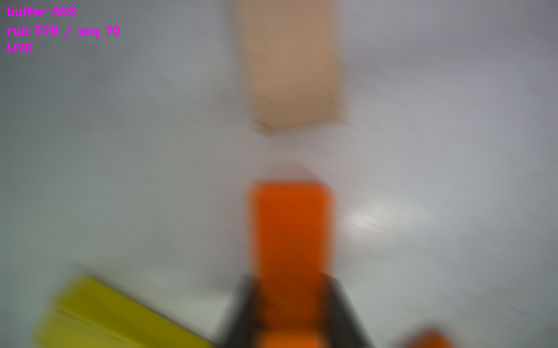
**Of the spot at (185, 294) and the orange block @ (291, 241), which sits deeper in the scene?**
The spot at (185, 294).

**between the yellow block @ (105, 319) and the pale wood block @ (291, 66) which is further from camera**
The yellow block.

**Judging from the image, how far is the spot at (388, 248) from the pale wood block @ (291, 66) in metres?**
About 0.083m.

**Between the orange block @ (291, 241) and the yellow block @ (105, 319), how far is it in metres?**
About 0.091m.

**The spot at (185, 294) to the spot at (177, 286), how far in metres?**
About 0.005m.

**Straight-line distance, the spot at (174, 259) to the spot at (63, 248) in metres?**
About 0.048m.

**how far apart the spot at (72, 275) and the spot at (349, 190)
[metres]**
About 0.133m.

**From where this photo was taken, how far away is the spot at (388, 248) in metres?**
About 0.090m.

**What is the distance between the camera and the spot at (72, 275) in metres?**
About 0.092m.

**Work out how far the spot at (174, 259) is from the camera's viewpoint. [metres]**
About 0.091m.

